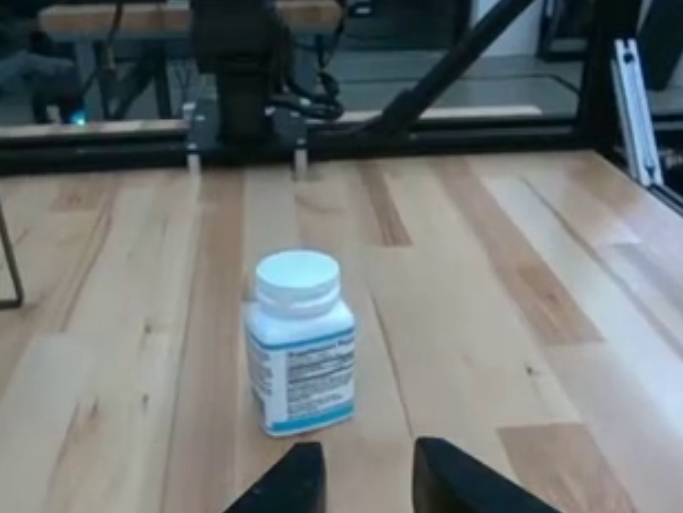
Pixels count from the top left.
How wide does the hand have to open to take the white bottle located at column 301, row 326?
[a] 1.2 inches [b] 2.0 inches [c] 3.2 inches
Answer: b
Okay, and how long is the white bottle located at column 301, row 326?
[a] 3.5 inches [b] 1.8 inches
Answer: a
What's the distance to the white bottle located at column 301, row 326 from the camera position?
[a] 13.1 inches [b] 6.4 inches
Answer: a
